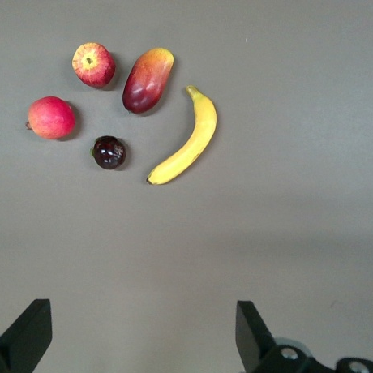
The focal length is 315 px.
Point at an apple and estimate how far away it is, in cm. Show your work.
Position in the image: (93, 65)
Endpoints: (78, 49), (109, 80)
Apparent span = sqrt((109 - 78)^2 + (80 - 49)^2) = 44 px
Actual span ≈ 7.1 cm
Distance from the camera = focal length * actual span / apparent span = 315 * 7.1 / 44 = 50.8 cm
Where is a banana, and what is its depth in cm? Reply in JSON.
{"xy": [199, 139], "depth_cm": 55.1}
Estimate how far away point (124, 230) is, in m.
0.622
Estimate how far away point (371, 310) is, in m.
0.607
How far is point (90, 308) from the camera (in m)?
0.650
